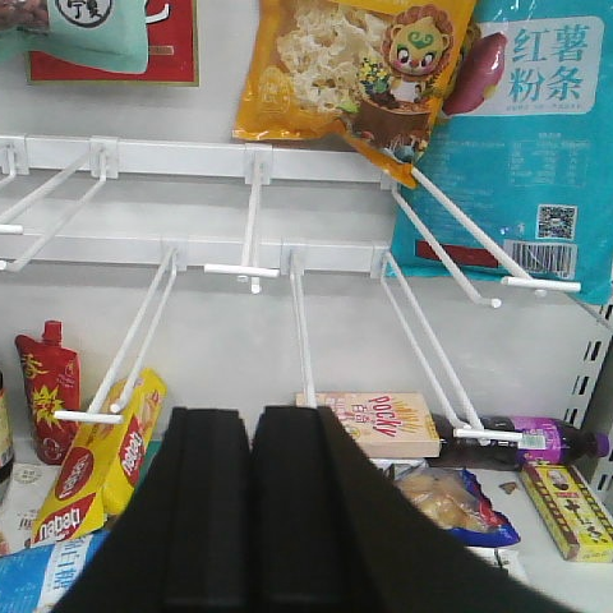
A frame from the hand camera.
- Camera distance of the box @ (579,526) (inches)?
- Looks like 25.7 in.
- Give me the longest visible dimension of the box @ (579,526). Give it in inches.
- Looks like 4.6 in.
